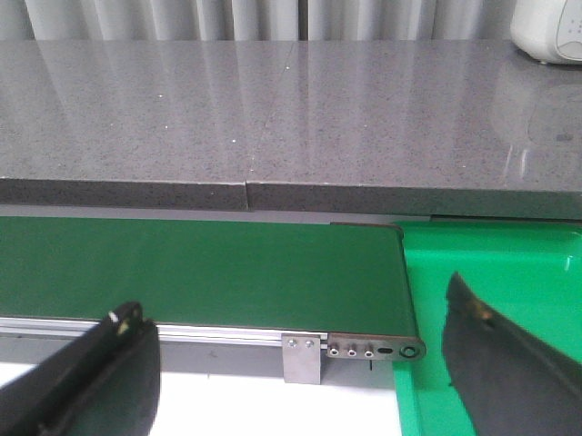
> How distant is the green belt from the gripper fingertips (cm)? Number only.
34.1
